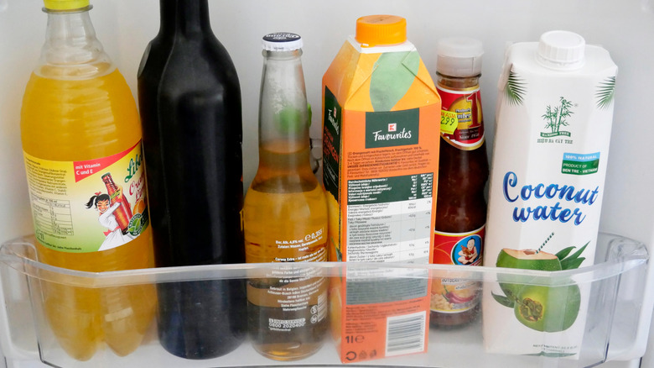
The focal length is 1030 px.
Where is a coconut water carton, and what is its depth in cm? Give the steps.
Location: (546, 190)
Edges: (528, 354), (563, 31)
Apparent size = sqrt((563 - 528)**2 + (354 - 31)**2) = 325 px
True size ~ 23.9 cm
Depth = focal length * true size / apparent size = 1030 * 23.9 / 325 = 75.7 cm
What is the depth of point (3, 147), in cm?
77.3
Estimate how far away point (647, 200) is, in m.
0.783
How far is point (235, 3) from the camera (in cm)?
80.4
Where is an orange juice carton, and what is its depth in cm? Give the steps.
Location: (381, 189)
Edges: (378, 15), (381, 355)
Apparent size = sqrt((381 - 378)**2 + (355 - 15)**2) = 340 px
True size ~ 24.7 cm
Depth = focal length * true size / apparent size = 1030 * 24.7 / 340 = 74.8 cm
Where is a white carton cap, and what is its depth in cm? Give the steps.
Location: (561, 50)
Edges: (538, 48), (583, 52)
Apparent size = sqrt((583 - 538)**2 + (52 - 48)**2) = 45 px
True size ~ 3.2 cm
Depth = focal length * true size / apparent size = 1030 * 3.2 / 45 = 73.2 cm
